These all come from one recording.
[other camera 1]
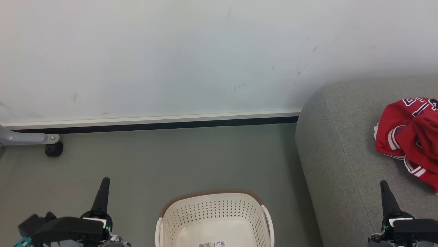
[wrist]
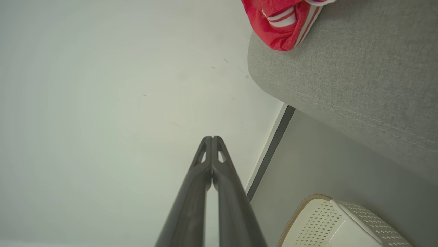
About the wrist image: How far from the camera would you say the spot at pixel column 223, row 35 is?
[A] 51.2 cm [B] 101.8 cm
A
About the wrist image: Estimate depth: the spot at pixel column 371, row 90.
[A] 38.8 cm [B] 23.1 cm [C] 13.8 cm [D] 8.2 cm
C
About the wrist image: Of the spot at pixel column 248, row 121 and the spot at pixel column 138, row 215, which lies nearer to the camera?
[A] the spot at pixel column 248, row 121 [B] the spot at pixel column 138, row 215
A
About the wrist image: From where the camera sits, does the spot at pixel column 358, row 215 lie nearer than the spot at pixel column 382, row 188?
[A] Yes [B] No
A
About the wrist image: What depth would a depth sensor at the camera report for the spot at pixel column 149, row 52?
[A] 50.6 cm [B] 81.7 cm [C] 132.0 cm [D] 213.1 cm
A
